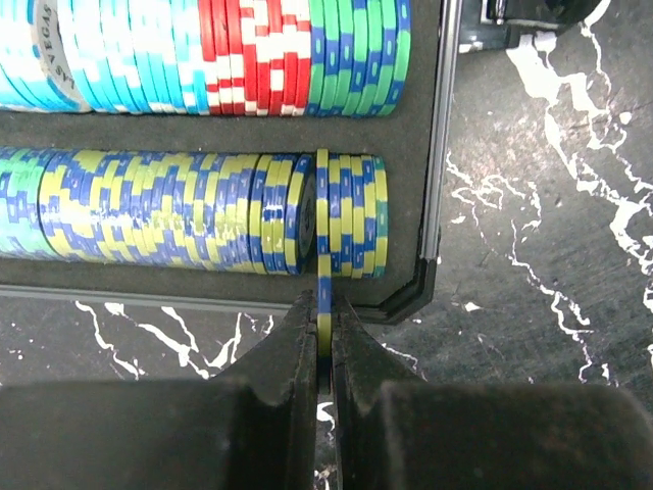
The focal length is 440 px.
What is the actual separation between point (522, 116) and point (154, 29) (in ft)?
0.442

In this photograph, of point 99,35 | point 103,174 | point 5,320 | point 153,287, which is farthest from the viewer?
point 5,320

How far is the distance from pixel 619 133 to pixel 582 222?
0.037 metres

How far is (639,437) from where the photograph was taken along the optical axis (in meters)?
0.031

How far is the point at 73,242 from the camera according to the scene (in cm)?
13.9

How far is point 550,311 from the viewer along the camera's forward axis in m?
0.199

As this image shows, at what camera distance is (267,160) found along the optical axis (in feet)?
0.450

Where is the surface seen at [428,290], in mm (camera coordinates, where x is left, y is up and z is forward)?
(-34, -15, 146)

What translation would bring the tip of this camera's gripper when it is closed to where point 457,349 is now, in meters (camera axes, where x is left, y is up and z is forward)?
(-0.064, -0.031, 0.063)

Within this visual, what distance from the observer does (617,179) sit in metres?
0.175

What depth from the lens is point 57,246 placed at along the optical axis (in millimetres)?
141

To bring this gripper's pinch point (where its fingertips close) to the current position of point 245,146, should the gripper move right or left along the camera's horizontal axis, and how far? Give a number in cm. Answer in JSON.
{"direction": "left", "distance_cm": 2.5}

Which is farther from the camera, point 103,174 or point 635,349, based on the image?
point 635,349

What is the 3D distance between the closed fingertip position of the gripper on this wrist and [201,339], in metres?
0.106

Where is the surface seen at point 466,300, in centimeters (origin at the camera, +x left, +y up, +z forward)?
(-6.5, -2.6, 20.2)

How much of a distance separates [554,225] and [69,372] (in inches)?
10.29

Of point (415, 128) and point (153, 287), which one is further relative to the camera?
point (153, 287)

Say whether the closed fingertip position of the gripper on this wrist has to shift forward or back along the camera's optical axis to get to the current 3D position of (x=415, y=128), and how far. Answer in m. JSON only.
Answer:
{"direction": "back", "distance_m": 0.020}

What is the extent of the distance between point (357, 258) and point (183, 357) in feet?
0.477

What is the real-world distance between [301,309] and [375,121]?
0.194 ft

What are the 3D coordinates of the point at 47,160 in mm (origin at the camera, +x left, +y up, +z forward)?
(88, 27, 140)

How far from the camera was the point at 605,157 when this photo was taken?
0.173 meters

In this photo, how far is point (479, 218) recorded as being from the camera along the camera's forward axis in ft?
0.618

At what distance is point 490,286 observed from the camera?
0.198 m

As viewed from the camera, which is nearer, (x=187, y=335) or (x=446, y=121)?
(x=446, y=121)

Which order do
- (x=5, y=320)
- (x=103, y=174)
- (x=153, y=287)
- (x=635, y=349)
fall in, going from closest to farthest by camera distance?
(x=103, y=174) → (x=153, y=287) → (x=635, y=349) → (x=5, y=320)
